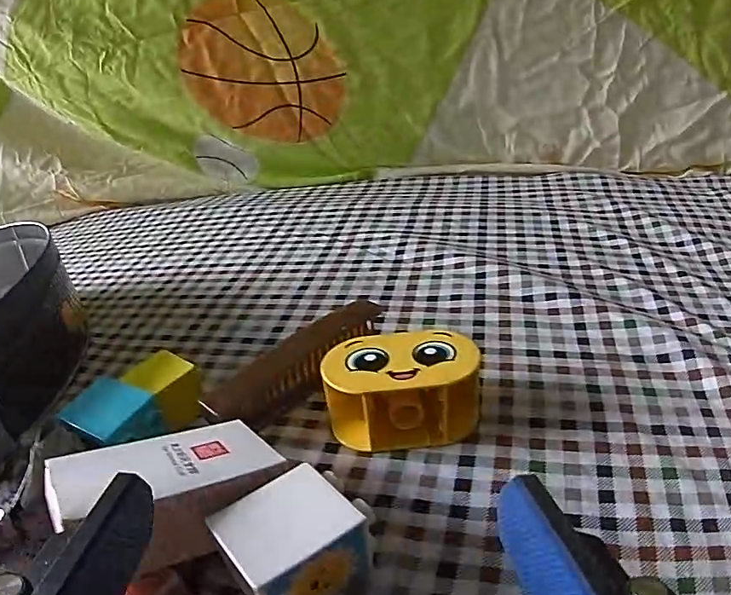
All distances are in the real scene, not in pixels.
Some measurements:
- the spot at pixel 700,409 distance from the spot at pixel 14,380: 0.327 m
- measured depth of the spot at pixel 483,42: 0.413 m
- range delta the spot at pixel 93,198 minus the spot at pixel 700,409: 0.354 m
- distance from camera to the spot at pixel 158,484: 0.141 m
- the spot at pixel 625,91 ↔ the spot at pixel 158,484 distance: 0.475 m
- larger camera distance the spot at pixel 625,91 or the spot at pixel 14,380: The spot at pixel 625,91
